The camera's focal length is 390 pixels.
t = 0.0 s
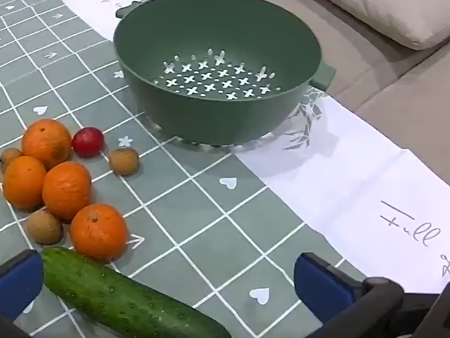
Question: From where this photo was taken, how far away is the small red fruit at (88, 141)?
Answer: Approximately 34.8 centimetres

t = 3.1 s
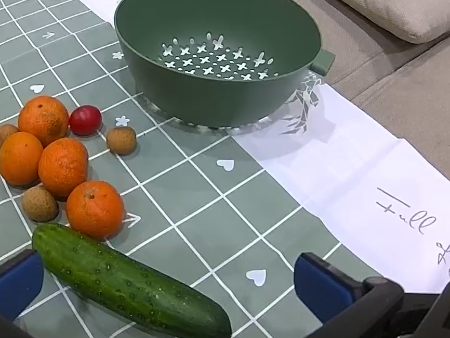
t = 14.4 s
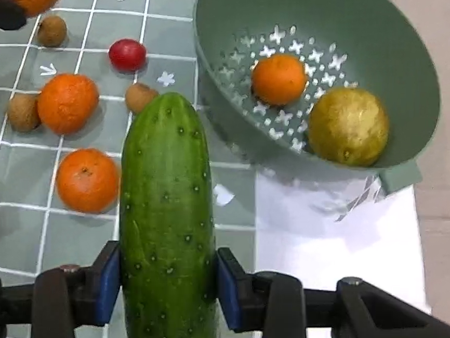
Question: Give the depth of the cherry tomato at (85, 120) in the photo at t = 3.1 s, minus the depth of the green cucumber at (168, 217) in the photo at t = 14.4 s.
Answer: 21.8 centimetres

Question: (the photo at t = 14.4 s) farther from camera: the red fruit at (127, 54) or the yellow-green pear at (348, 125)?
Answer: The red fruit

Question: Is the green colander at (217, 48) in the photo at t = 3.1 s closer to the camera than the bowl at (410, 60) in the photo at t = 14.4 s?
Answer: Nope

